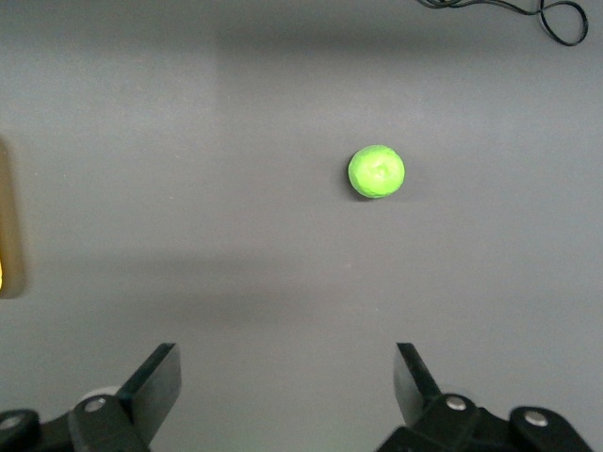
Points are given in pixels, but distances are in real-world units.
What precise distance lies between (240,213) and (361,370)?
0.329 m

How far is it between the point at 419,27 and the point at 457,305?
42.3 centimetres

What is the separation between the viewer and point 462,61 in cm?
51.6

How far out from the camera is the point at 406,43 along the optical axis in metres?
0.512

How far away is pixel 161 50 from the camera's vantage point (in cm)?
51.6

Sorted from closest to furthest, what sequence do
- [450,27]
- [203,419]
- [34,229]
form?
[450,27] → [34,229] → [203,419]

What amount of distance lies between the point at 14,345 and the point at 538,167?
0.886 meters

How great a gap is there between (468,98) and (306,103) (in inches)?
9.26

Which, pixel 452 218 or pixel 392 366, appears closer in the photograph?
pixel 452 218

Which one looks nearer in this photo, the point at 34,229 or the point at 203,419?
the point at 34,229

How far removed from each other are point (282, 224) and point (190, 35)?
0.300 metres

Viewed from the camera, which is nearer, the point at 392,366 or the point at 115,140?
the point at 115,140

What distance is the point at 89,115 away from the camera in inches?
21.00

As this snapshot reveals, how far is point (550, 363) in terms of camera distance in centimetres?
60.4

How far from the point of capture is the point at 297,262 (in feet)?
1.882

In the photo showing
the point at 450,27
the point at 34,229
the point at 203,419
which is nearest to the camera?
the point at 450,27

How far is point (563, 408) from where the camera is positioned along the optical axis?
61.9 cm

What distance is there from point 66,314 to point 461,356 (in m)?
0.655

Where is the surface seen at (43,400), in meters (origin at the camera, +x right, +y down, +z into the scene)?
(-0.448, 0.299, 0.623)

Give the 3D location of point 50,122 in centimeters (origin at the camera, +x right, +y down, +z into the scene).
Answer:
(-37.6, -15.5, 53.6)

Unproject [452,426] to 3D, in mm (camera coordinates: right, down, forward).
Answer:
(39, 52, 95)

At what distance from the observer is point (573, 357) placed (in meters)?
0.601

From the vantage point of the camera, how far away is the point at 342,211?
0.558 meters
